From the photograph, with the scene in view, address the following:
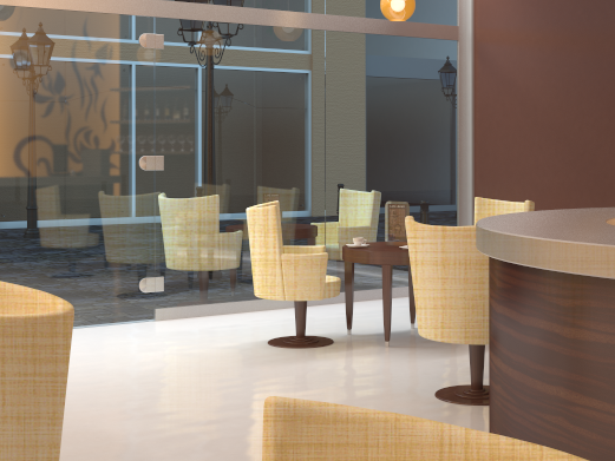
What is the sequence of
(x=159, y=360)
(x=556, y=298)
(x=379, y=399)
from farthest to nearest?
1. (x=159, y=360)
2. (x=379, y=399)
3. (x=556, y=298)

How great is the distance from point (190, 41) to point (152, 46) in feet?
1.12

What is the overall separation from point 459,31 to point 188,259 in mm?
3586

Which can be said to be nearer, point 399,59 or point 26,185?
point 26,185

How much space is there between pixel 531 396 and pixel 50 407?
1.65 meters

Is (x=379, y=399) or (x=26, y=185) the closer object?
(x=379, y=399)

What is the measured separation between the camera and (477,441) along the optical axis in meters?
1.44

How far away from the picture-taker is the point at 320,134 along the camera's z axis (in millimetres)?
9476

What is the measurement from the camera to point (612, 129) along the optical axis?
28.4 ft

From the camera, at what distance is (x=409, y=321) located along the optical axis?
8.62 m

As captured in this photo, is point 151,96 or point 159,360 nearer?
point 159,360

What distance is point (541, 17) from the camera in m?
9.34

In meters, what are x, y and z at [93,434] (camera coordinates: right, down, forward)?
(-1.04, 0.99, 5.30)

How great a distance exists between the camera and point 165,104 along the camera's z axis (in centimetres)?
870

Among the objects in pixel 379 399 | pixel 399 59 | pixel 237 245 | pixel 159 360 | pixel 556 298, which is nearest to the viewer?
pixel 556 298

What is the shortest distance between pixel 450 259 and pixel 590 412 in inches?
94.2

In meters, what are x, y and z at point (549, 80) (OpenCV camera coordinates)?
(2.19, -1.36, 9.30)

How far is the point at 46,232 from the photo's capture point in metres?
8.28

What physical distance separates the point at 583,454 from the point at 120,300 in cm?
585

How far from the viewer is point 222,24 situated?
29.2 feet

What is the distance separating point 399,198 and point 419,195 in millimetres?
241

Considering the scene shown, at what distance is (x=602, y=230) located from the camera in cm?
364

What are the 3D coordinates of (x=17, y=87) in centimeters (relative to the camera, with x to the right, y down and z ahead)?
(-220, -109, 809)
